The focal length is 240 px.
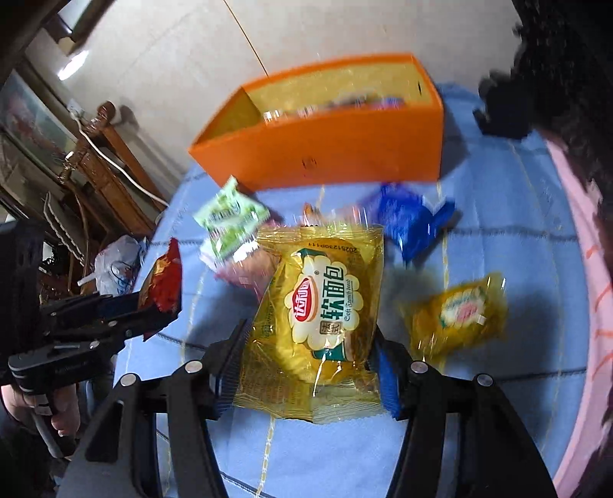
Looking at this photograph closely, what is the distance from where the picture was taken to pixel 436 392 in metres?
0.06

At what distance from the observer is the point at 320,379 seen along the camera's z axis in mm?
83

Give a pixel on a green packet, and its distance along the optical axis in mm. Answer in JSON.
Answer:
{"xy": [229, 218], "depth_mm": 299}

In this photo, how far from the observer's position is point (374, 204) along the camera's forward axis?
25.8cm

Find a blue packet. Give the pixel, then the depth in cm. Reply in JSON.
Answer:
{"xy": [410, 218], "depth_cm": 20.4}

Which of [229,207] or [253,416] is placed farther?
[229,207]

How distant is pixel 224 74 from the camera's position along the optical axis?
0.35 m

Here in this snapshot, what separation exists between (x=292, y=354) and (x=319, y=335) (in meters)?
0.01

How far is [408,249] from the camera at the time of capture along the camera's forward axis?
202 mm

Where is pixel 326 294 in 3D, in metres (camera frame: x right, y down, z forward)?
(0.007, 0.013, 0.092)

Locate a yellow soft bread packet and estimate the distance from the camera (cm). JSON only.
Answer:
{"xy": [326, 313], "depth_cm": 8.8}

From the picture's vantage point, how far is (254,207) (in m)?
0.30

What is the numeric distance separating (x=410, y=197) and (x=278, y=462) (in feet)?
1.04

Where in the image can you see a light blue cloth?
(517, 249)

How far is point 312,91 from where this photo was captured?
36.4 centimetres

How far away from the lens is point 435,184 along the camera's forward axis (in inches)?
10.16

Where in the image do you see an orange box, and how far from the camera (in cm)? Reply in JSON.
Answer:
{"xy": [329, 149], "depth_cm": 25.3}

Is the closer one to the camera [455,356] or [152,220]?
[455,356]

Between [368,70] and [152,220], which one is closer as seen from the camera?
[368,70]

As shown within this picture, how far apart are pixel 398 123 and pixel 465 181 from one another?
0.13 metres

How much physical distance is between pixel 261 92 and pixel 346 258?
1.456 ft

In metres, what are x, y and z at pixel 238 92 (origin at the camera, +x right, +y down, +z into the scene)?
(-0.135, -0.328, 0.360)
